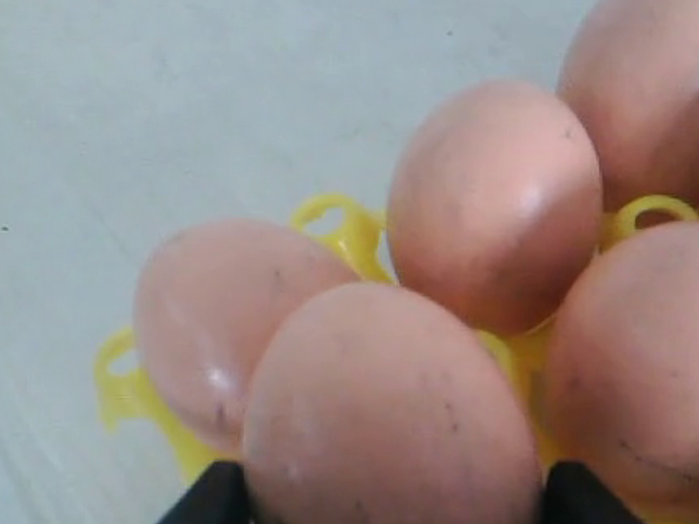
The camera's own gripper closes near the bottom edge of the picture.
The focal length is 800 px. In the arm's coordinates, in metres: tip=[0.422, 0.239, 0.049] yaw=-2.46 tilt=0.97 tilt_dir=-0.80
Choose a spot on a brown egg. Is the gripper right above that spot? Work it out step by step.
Brown egg: pixel (387, 413)
Where the gripper would land: (397, 518)
Error right in the image ≈ 0.001 m
Error up in the image ≈ 0.003 m
Image right, in the arm's axes = (cos(yaw), sin(yaw)) = (cos(-2.46), sin(-2.46)) = (-0.777, -0.630)
Image up, in the arm's axes = (-sin(yaw), cos(yaw)) = (0.630, -0.777)
Move = error right × image right + error up × image up = 0.001 × (-0.777, -0.630) + 0.003 × (0.630, -0.777) = (0.001, -0.003) m
Goal = tip + move = (0.422, 0.239) + (0.001, -0.003) = (0.423, 0.236) m
Length of the move = √(0.001² + (-0.003)²) = 0.003 m
Lined up (within 0.02 m)? 0.003 < 0.02, so yes
